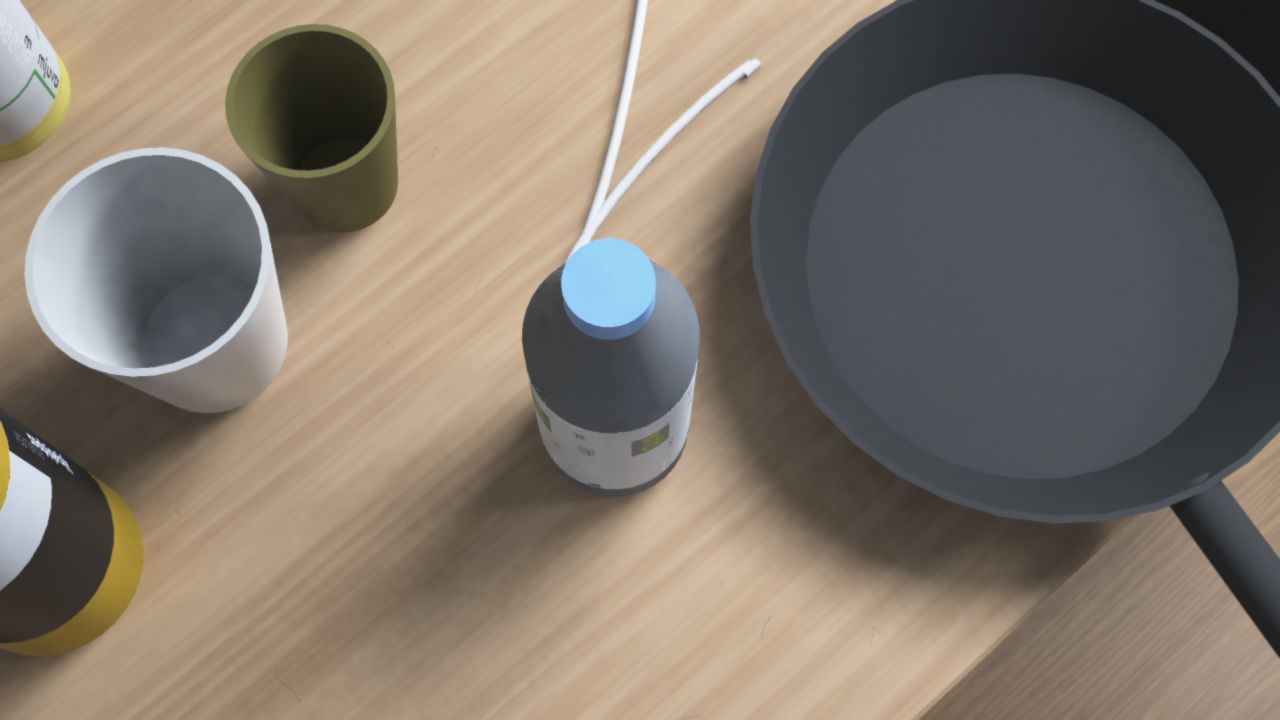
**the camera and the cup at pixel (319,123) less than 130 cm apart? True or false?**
true

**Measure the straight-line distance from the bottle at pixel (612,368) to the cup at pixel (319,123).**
23.4 cm

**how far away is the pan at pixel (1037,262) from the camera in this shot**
70.3 cm

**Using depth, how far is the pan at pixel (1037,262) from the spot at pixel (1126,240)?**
4.1 cm

